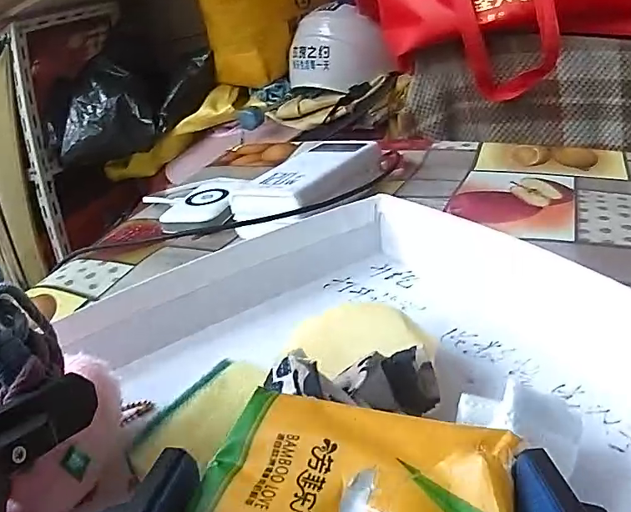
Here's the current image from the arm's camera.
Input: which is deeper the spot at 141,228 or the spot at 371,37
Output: the spot at 371,37
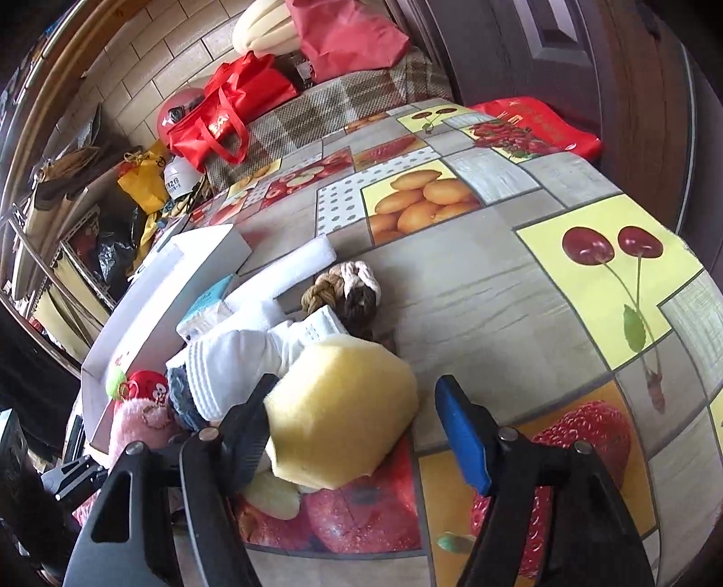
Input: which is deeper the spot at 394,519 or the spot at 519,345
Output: the spot at 519,345
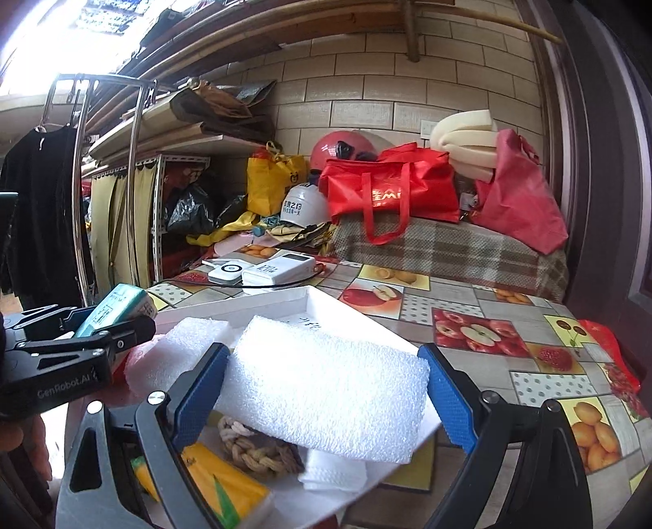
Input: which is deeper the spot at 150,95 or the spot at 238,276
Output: the spot at 150,95
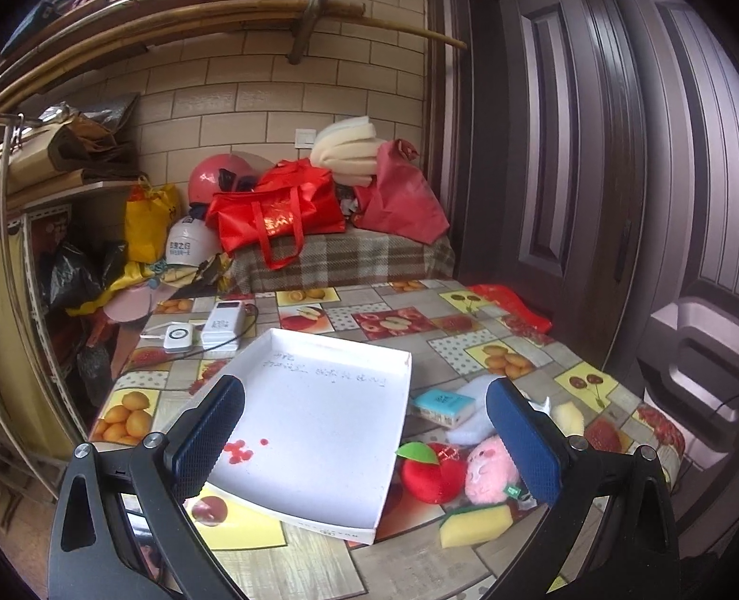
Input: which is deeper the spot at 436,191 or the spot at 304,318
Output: the spot at 436,191
